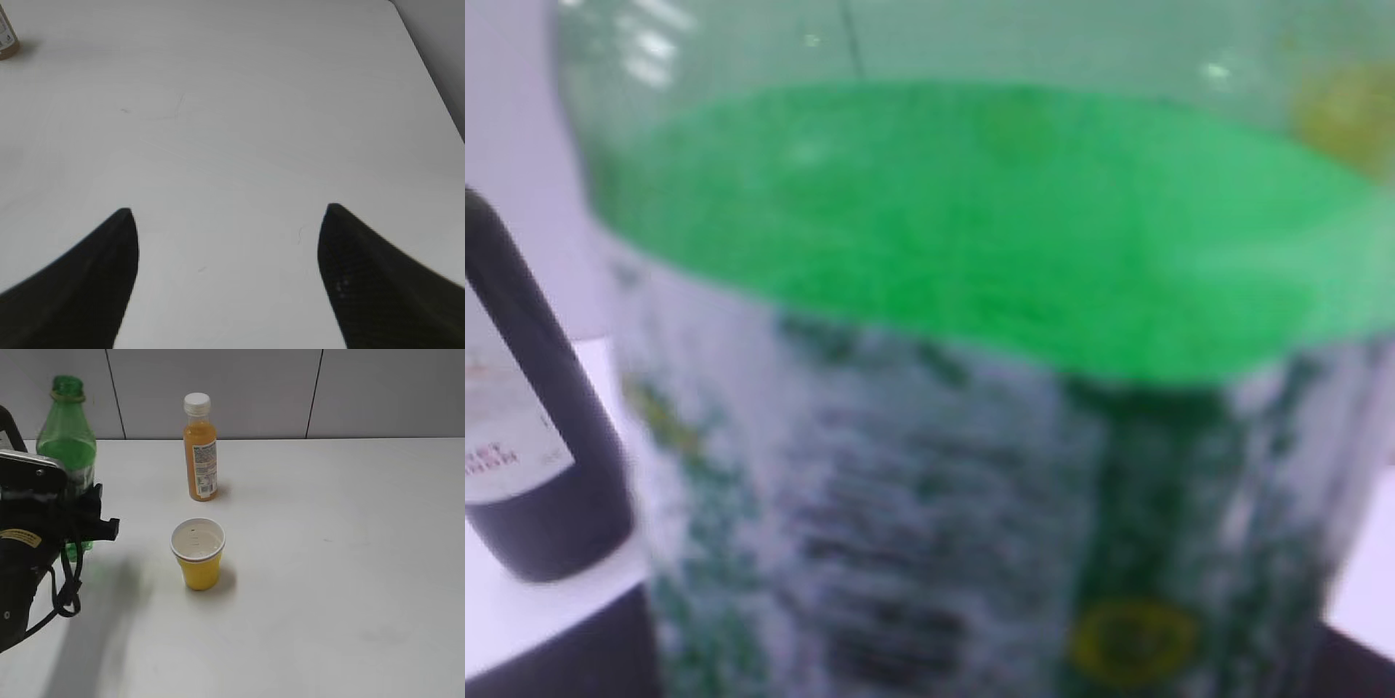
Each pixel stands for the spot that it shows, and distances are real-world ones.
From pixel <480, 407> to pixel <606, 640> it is 9 inches.
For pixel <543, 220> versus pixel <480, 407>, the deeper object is pixel <543, 220>.
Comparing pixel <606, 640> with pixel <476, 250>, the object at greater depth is pixel <476, 250>.
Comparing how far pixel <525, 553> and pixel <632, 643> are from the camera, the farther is pixel <525, 553>.
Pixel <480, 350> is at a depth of 9 inches.
